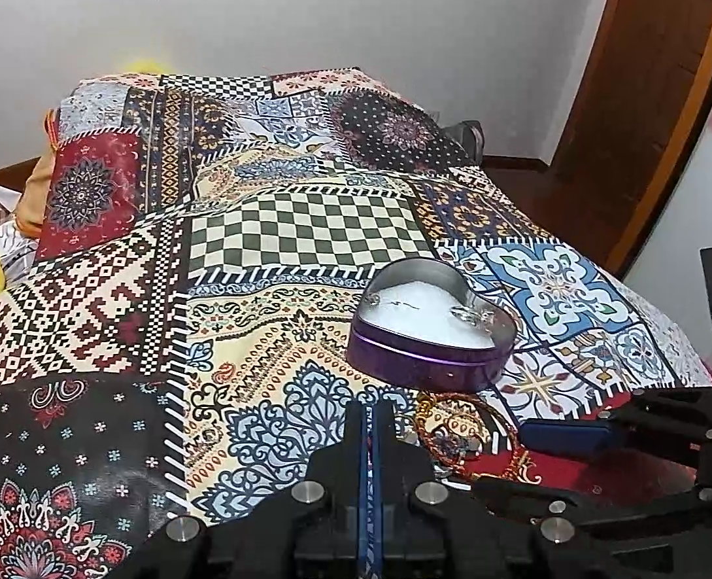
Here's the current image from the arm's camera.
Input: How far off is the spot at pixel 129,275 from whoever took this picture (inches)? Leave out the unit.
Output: 10.6
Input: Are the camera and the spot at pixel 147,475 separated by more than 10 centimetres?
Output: yes
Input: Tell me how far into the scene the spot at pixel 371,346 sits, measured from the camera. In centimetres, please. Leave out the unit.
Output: 21.8
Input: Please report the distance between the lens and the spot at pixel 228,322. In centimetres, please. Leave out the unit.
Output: 25.8
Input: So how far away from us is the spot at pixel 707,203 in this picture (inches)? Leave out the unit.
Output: 32.6
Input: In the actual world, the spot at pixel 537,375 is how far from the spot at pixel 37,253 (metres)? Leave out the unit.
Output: 0.603
